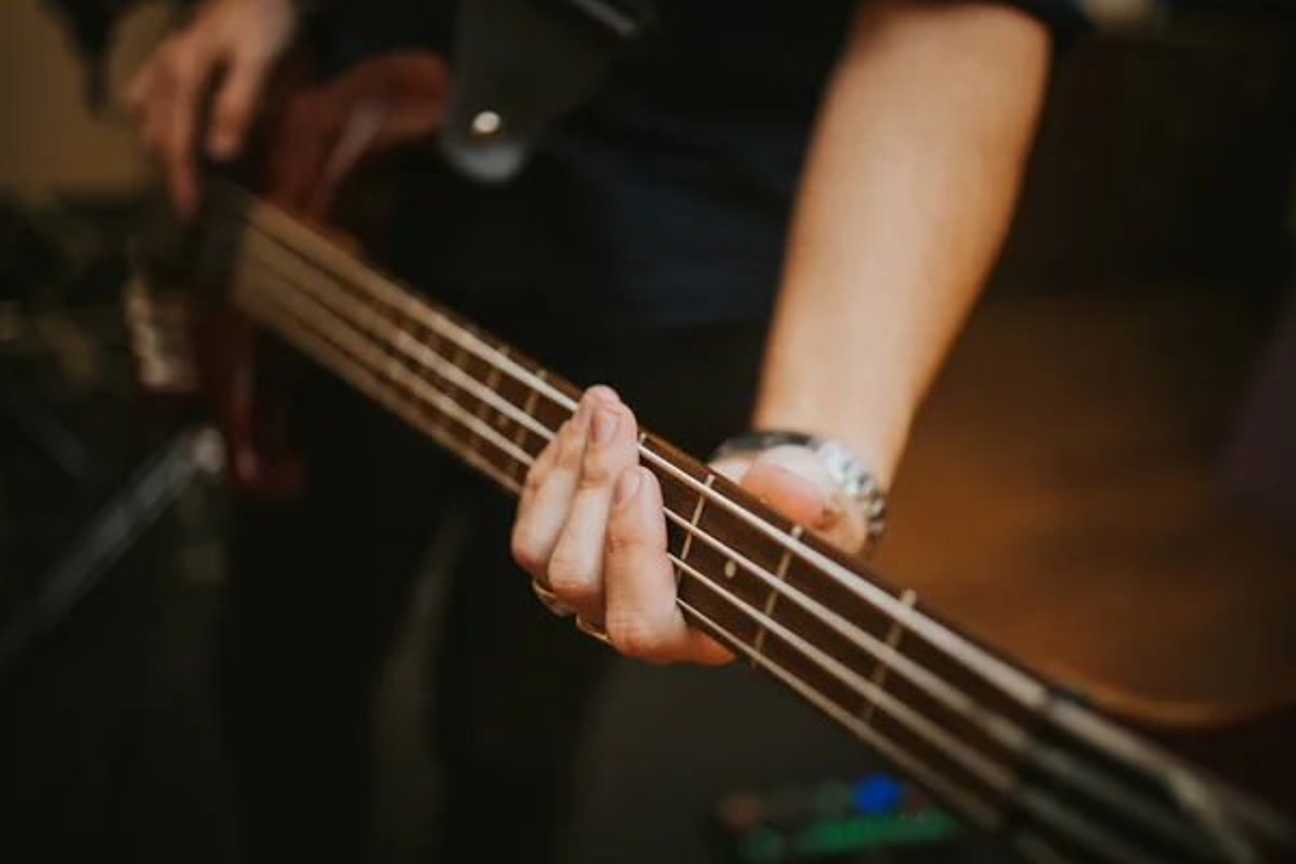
the guitar fret located at <776, 588> actual length (millimeters): 50
farther of the guitar fret located at <776, 588> and the guitar body located at <210, 325>: guitar body
